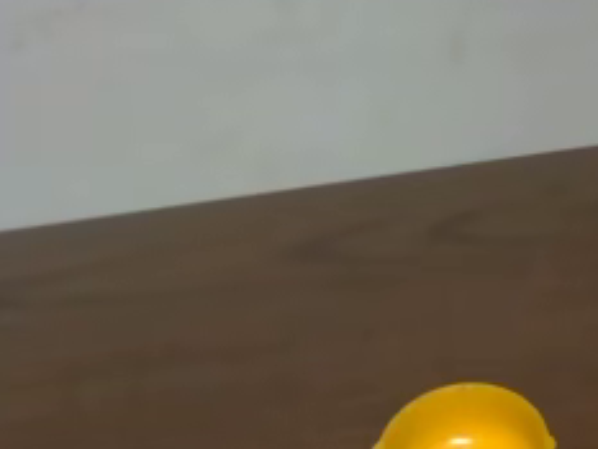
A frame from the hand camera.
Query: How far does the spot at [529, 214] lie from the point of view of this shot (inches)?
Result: 20.6 inches
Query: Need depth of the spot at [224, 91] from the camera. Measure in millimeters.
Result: 599 millimeters
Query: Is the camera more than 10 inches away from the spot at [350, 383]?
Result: yes
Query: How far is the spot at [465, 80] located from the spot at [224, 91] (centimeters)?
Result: 16.3 centimeters
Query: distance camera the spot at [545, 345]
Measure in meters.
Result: 0.394 meters
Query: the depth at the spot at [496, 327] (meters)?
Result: 0.417 meters
